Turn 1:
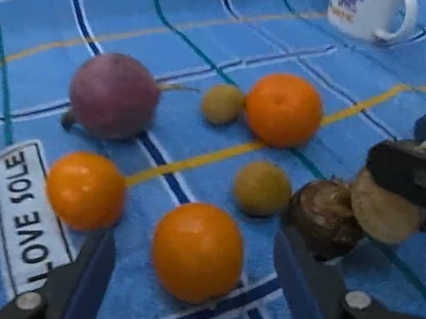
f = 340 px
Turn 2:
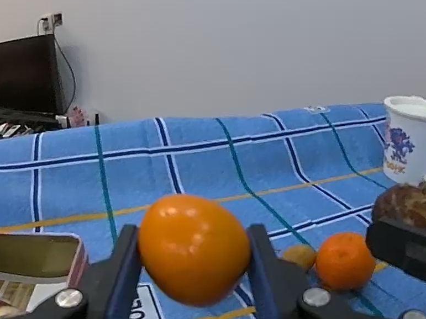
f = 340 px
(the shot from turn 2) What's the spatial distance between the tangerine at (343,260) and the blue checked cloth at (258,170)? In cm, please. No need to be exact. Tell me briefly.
~20 centimeters
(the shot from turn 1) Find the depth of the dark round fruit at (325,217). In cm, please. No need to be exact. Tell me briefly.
I'd estimate 14 centimeters.
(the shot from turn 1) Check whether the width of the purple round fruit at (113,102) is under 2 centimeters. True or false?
false
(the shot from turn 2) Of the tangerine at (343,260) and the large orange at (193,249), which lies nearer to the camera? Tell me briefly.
The large orange sits closer.
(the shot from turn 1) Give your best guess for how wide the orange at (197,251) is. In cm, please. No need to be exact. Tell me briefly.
My estimate is 4 centimeters.
